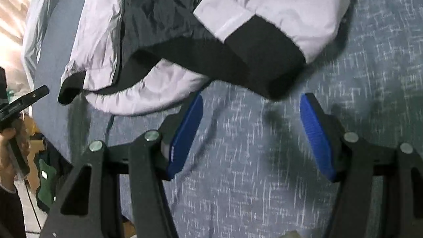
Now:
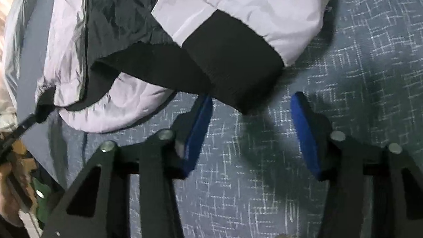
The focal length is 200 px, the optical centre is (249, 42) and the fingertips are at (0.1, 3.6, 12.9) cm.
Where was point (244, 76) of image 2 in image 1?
[274, 68]
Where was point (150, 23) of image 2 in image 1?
[190, 21]
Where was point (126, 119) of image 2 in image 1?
[161, 103]
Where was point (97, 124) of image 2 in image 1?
[129, 107]
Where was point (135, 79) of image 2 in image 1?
[174, 68]
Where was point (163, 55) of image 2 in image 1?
[205, 49]
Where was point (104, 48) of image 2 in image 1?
[142, 40]
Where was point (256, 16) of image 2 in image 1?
[287, 22]
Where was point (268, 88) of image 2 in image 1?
[291, 80]
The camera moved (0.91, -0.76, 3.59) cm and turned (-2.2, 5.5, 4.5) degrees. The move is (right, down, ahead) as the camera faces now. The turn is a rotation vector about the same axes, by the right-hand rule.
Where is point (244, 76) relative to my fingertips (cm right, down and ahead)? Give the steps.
In image 1: (274, 68)
Lens distortion: small
Without the rotation = (274, 68) rotated by (2.2, -5.5, -4.5) degrees = (256, 59)
Shift in y = 59 − 76 = -17 px
Pixels from centre = 59 − 42 = 17 px
Depth = (focal length × move down − pixels from centre × move ahead) / shift = (200 × (-0.76) − 17 × 3.59) / (-17) = (-152 − 61.03) / (-17) = -213.03 / (-17) = 12.5 cm
Right of the camera = (x − centre x) × depth / focal length = (244 − 249) × 12.5 / 200 = -0.3 cm
Down from the camera = (y − centre y) × depth / focal length = (76 − 42) × 12.5 / 200 = 2.1 cm
From the fingertips = (right, down, depth) − fingertips = (-0.3, 2.1, 12.5) − (0.1, 3.6, 12.9) = (-0.4, -1.5, -0.4) cm
Between the fingers? maybe
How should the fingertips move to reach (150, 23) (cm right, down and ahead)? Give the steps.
In image 1: (190, 21)
Lens distortion: too large to triangulate
Depth by eye ≈ 19.2 cm
Right of the camera ≈ -10.4 cm
Down from the camera ≈ -2.0 cm
From the fingertips = (right, down, depth) − fingertips = (-10.4, -2.0, 19.2) − (0.1, 3.6, 12.9) = (-10.5, -5.6, 6.3) cm
Between the fingers? no
